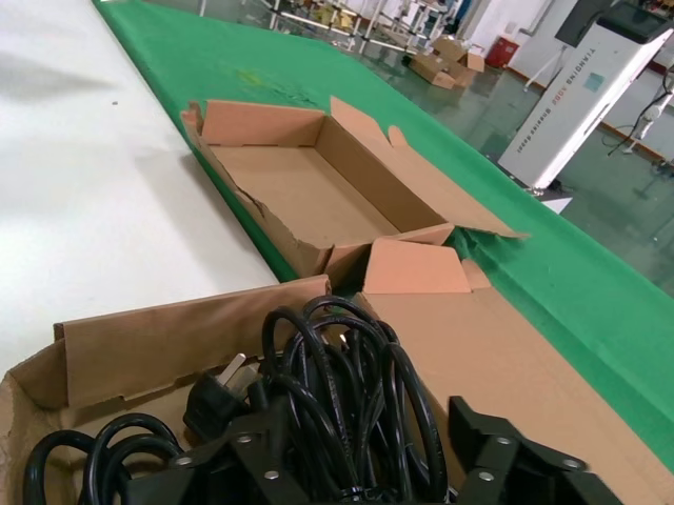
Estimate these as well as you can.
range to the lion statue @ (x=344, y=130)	Not in frame
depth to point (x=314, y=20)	446.5 cm
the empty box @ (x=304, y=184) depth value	49.4 cm
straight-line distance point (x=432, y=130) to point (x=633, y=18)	192.6 cm
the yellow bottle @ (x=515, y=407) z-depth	Yellow bottle not found
